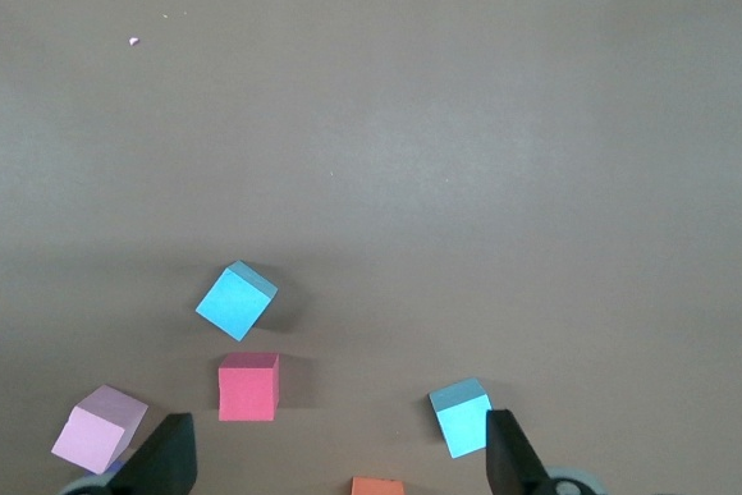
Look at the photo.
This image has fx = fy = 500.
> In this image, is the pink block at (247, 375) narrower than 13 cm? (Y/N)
Y
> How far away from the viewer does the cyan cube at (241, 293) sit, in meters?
Relative to the camera, the cyan cube at (241, 293) sits at a depth of 0.530 m.
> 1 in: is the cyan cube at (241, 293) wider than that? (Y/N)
Y
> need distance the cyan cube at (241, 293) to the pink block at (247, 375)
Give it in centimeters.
The direct distance between the cyan cube at (241, 293) and the pink block at (247, 375) works out to 9.2 cm.
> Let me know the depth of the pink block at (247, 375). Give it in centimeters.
Along the camera's viewing axis, the pink block at (247, 375) is 54.2 cm out.
